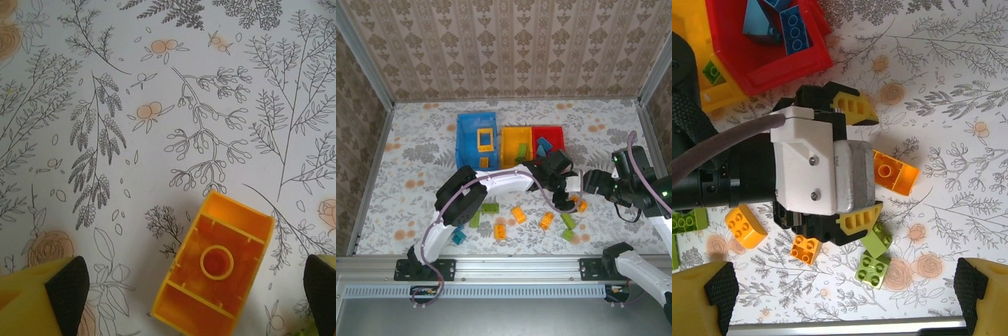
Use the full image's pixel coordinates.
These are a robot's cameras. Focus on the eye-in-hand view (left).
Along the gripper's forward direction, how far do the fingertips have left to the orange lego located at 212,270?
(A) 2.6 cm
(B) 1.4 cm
(B)
